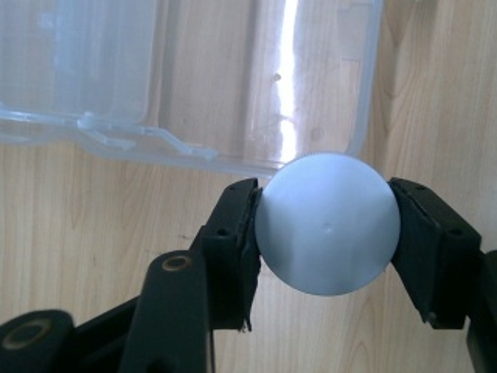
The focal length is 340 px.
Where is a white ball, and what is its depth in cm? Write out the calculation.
Position in the image: (326, 223)
Edge pixels: (327, 153), (327, 296)
Size in the image = 296 - 153 = 143 px
Real size ~ 3.9 cm
Depth = focal length * real size / size in the image = 340 * 3.9 / 143 = 9.3 cm
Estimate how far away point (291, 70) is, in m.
0.29
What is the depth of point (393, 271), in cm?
28.4
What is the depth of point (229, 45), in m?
0.29
